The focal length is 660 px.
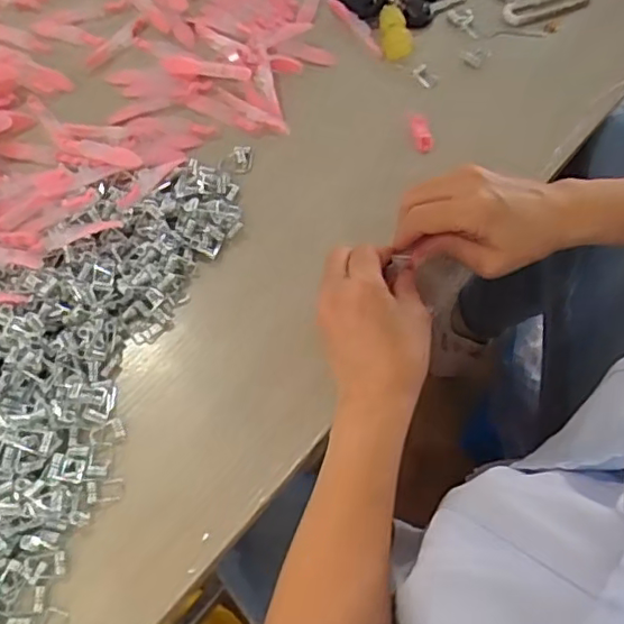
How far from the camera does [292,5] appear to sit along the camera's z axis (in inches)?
23.59

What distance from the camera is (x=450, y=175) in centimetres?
41.6

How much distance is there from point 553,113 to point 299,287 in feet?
0.849

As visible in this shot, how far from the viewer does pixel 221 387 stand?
448 mm

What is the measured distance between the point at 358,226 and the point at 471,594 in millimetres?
307

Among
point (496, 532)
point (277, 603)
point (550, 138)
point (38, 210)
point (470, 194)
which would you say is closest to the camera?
point (496, 532)

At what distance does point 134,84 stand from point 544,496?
1.555ft

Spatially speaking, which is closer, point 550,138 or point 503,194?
point 503,194

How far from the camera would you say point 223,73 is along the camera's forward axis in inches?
21.67

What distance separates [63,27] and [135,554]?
46.9cm

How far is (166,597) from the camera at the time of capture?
1.261 ft

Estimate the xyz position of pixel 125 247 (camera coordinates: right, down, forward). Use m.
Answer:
(-0.137, -0.047, 0.482)

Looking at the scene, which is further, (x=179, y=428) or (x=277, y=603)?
(x=179, y=428)

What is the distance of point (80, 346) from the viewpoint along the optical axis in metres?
0.441

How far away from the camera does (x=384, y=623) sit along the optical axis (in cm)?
34.9

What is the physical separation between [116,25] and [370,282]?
38.7 cm

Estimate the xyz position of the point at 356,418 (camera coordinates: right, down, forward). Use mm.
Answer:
(26, 61, 381)

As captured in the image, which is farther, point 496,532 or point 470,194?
point 470,194

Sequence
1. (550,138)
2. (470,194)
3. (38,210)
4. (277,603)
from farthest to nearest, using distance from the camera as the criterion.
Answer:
1. (550,138)
2. (38,210)
3. (470,194)
4. (277,603)

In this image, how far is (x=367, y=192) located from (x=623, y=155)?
0.208 meters

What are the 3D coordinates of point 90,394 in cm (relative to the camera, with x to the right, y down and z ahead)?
(-14.5, 5.4, 43.1)

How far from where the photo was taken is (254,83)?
0.547m

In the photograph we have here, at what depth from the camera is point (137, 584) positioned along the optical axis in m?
0.388
